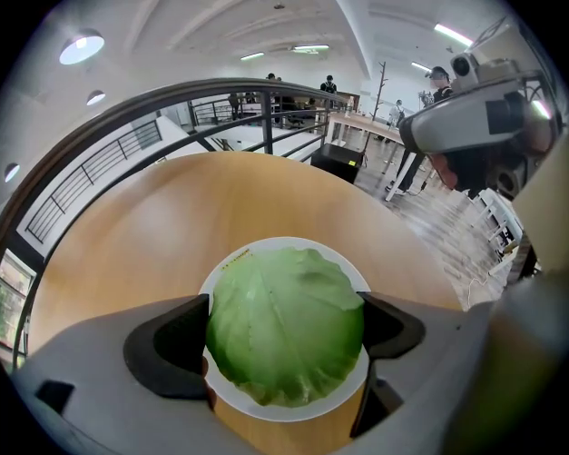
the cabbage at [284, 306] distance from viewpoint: 66 millimetres
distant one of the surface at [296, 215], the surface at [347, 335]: the surface at [296, 215]
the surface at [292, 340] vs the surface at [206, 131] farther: the surface at [206, 131]
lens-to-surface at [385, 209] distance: 189 millimetres
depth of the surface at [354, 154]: 1045 millimetres
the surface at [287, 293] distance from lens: 70 millimetres
